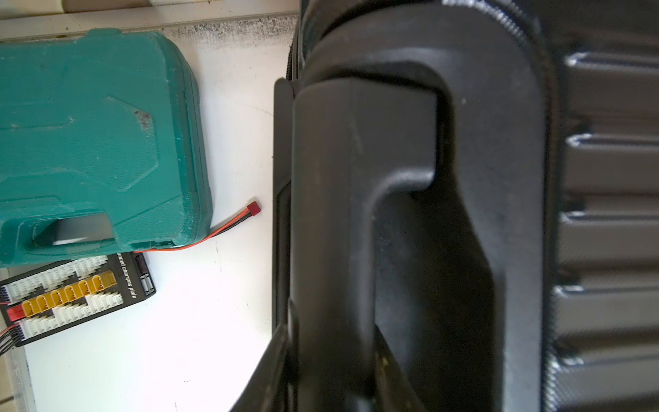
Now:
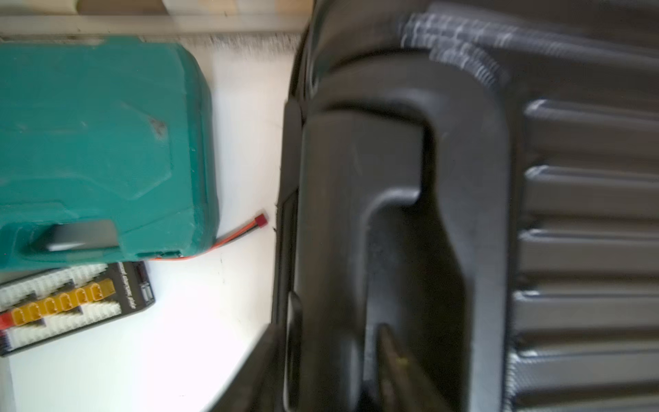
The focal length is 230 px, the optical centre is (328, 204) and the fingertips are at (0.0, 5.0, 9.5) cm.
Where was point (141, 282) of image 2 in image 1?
[141, 273]
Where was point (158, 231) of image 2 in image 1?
[148, 221]
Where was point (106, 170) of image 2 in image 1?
[96, 163]
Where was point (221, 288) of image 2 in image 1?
[220, 277]
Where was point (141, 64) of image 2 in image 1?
[123, 56]
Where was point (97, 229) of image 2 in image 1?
[96, 223]
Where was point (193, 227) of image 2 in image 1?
[182, 215]
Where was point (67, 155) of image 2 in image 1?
[58, 151]
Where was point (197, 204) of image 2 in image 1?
[186, 193]
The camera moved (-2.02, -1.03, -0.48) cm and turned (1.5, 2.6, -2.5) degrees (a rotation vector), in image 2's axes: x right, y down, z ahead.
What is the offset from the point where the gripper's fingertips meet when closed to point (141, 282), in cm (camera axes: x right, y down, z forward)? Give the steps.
Same point in image 1: (141, 273)
Lens distortion: small
Without the rotation = (141, 273) rotated by (-1.5, -2.6, 2.5) degrees = (118, 274)
Disparity in x = 118 − 141 = -23 px
Pixels from centre = 118 − 328 = -210 px
Depth = (focal length × move right − pixels from centre × move ahead) ÷ disparity = (230 × (-2.02) − (-210) × (-0.48)) ÷ (-23) = (-464.6 − 100.8) ÷ (-23) = -565.4 ÷ (-23) = 24.6 cm
Right of the camera ≈ -20.0 cm
Down from the camera ≈ 7.8 cm
Offset = (right, down, depth) − fingertips = (-20.0, 7.8, 24.6) − (0.0, 5.0, 9.5) = (-20.0, 2.8, 15.1) cm
Would the fingertips close on that exact spot? no
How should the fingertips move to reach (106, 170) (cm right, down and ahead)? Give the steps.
Same point in image 1: (96, 163)
Lens distortion: small
Without the rotation = (96, 163) rotated by (-1.5, -2.6, 2.5) degrees = (77, 157)
Disparity in x = 77 − 106 = -29 px
Pixels from centre = 77 − 328 = -251 px
Depth = (focal length × move right − pixels from centre × move ahead) ÷ disparity = (230 × (-2.02) − (-251) × (-0.48)) ÷ (-29) = (-464.6 − 120.48) ÷ (-29) = -585.08 ÷ (-29) = 20.2 cm
Right of the camera = (x − centre x) × depth ÷ focal length = (106 − 328) × 20.2 ÷ 230 = -19.5 cm
Down from the camera = (y − centre y) × depth ÷ focal length = (170 − 204) × 20.2 ÷ 230 = -3.0 cm
Offset = (right, down, depth) − fingertips = (-19.5, -3.0, 20.2) − (0.0, 5.0, 9.5) = (-19.5, -8.0, 10.7) cm
Would the fingertips close on that exact spot? no
